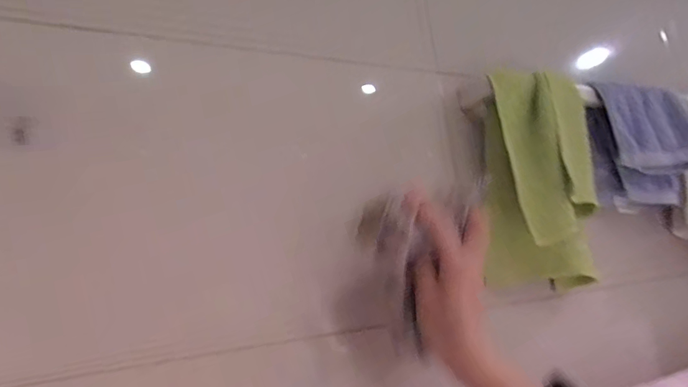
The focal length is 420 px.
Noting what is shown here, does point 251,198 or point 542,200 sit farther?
point 251,198

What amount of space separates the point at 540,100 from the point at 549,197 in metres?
0.126

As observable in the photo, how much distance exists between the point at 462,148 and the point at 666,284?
0.423 m

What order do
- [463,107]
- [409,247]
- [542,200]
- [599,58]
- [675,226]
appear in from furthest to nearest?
[599,58]
[675,226]
[463,107]
[542,200]
[409,247]

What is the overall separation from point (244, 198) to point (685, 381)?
0.589 metres

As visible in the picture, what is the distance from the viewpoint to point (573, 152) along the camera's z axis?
0.463 meters

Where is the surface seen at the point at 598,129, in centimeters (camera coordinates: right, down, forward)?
(33.8, -8.6, 55.8)

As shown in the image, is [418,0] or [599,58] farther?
[599,58]

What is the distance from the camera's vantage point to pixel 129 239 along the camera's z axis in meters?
0.502

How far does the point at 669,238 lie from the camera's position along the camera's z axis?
0.609 meters

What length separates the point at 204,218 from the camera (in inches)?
21.52

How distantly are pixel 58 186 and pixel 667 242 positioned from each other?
2.602 ft

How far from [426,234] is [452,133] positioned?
0.226 meters

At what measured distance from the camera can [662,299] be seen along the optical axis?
65.2 centimetres

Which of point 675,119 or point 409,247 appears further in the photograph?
point 675,119

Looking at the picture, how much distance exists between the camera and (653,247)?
614 millimetres

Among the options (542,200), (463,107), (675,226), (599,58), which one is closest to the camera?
(542,200)

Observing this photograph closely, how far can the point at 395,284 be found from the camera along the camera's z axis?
34.9 centimetres

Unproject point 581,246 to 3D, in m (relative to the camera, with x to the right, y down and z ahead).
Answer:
(0.271, 0.060, 0.479)

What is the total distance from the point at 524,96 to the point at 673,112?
0.821ft

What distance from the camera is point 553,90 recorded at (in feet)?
1.646

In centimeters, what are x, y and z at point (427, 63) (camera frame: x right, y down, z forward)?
(11.1, -17.3, 55.9)

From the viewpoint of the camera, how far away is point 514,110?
0.485m
